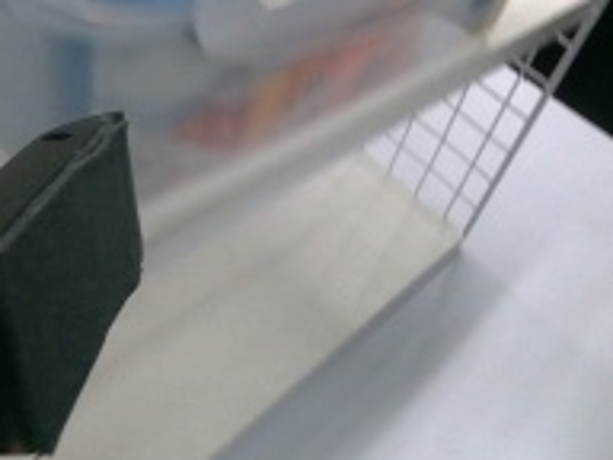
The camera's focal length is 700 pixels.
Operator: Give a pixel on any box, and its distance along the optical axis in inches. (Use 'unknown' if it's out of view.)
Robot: <189, 1>, 4.6 in
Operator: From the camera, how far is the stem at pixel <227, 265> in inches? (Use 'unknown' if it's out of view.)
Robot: unknown
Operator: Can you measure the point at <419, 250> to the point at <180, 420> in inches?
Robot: Roughly 7.3 in
